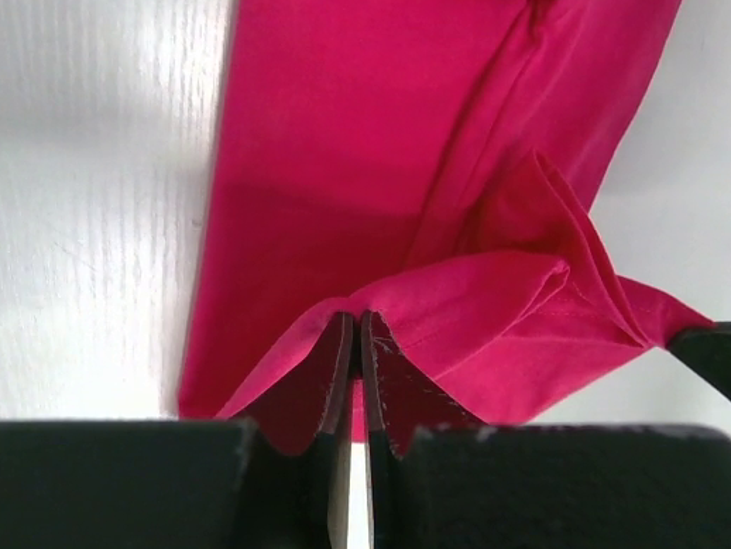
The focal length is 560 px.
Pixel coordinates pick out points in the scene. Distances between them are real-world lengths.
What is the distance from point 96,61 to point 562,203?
176 mm

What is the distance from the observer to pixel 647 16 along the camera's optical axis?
9.92 inches

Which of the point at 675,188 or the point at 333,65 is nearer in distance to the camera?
the point at 333,65

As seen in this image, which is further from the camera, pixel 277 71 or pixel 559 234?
pixel 559 234

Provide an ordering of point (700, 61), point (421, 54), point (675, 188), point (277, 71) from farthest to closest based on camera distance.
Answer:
point (675, 188) → point (700, 61) → point (421, 54) → point (277, 71)

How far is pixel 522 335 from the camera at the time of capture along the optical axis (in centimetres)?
24.1

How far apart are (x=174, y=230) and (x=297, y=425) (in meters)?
0.14

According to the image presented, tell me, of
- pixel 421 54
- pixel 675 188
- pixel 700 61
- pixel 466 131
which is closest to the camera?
pixel 421 54

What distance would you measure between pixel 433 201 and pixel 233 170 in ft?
0.29

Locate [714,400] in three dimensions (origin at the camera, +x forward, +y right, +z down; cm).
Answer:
(51.8, 32.6, 11.8)

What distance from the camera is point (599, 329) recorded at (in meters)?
0.24

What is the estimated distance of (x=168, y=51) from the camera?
17.2 centimetres

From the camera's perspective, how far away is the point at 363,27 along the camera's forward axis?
194 mm

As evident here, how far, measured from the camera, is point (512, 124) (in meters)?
0.24

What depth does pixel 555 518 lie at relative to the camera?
3.0 cm

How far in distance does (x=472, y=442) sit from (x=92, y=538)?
0.86 inches

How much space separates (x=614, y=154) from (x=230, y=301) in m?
0.22

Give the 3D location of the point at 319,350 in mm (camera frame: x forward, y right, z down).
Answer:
(112, -10, 15)

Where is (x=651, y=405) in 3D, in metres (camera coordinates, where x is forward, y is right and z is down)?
(0.456, 0.233, 0.108)

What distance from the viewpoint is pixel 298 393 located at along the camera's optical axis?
0.09 meters

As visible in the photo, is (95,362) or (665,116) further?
(665,116)

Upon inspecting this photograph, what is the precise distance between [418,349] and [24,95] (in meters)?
0.15

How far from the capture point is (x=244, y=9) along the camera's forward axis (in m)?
0.17
